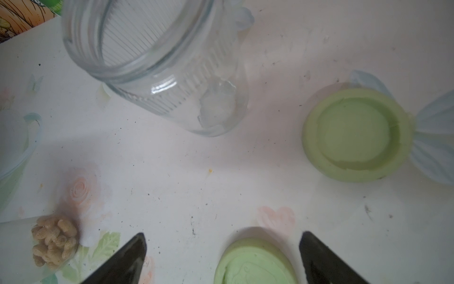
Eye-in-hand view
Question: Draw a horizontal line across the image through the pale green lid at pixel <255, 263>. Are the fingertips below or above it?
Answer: Above

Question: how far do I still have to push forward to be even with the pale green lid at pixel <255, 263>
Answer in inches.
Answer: 1.2 in

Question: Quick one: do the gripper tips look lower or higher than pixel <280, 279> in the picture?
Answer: Higher

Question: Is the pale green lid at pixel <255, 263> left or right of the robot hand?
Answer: Right

